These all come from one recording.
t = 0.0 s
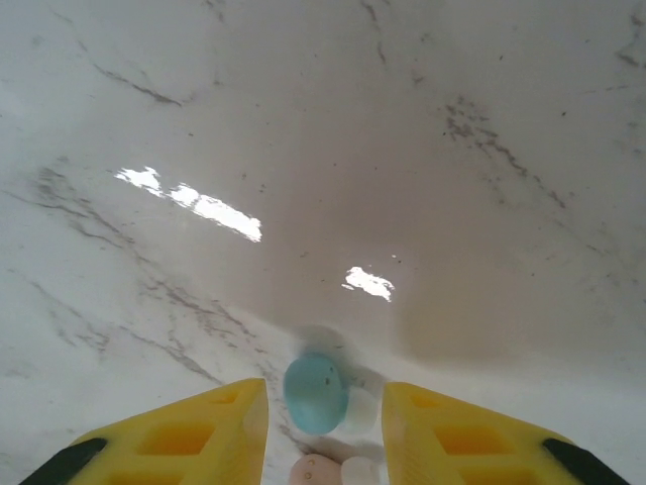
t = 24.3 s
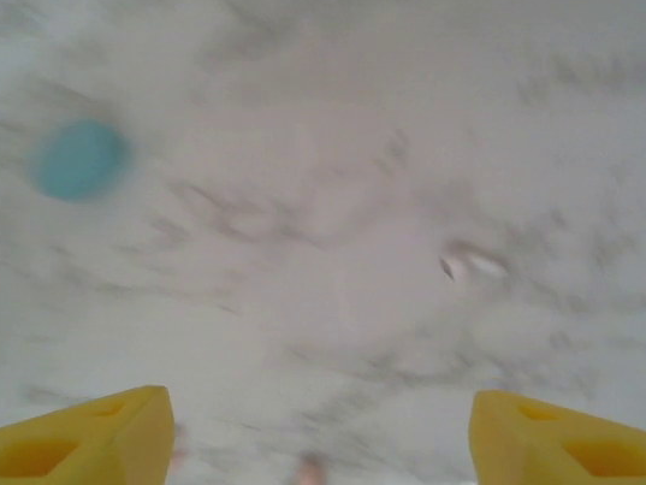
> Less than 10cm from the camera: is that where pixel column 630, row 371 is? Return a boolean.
False
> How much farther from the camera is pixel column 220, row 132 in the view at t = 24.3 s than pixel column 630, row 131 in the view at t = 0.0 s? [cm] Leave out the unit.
22.2
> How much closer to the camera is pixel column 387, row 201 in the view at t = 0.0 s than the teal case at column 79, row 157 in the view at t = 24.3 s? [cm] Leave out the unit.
20.5
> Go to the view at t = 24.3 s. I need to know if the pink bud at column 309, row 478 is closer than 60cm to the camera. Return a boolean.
True
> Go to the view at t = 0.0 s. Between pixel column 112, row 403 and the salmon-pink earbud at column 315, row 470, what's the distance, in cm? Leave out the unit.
7.3
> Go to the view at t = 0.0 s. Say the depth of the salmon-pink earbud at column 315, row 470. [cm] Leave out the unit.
11.9
